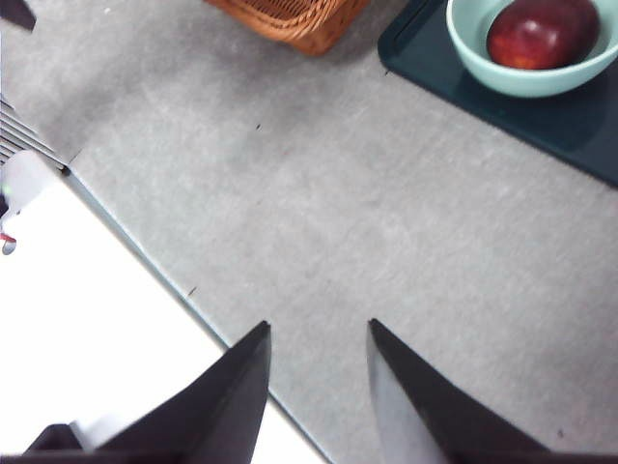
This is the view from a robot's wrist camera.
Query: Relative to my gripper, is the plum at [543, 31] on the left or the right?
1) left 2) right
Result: 2
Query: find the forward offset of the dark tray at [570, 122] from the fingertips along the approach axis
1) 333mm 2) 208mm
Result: 2
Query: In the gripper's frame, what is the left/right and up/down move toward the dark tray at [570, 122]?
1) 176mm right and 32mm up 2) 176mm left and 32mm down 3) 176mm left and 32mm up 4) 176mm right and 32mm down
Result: 1
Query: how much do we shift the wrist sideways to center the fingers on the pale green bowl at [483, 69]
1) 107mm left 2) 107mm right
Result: 2
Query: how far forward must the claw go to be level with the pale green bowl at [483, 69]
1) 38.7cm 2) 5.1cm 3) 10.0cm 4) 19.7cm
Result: 4
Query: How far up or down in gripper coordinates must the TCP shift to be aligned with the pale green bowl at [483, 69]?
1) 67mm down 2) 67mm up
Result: 2
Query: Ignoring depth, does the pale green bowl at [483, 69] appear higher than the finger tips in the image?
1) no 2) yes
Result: 2
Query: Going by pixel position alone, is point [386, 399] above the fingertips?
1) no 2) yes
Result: 1
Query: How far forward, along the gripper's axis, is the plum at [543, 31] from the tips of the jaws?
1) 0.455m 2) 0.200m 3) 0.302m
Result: 2
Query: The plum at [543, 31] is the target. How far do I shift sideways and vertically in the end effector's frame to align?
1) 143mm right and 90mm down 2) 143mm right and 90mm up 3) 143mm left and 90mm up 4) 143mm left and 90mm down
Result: 2
